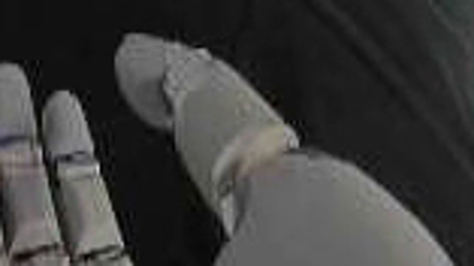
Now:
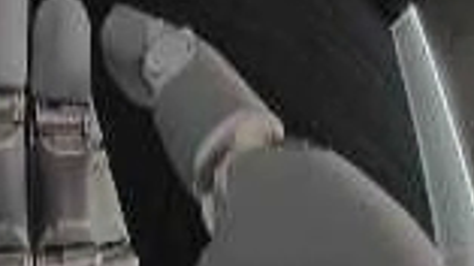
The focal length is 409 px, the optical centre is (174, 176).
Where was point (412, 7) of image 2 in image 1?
out of view
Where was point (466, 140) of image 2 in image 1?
out of view
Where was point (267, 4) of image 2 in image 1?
out of view
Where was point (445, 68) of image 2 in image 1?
out of view
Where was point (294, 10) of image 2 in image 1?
out of view
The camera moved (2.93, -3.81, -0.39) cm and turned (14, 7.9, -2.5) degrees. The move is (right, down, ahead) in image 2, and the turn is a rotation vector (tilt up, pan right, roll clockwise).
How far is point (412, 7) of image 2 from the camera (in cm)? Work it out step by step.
In image 1: out of view, so can't triangulate
Depth: about 271.5 cm
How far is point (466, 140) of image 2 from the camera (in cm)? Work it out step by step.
In image 1: out of view, so can't triangulate
Depth: about 191.9 cm
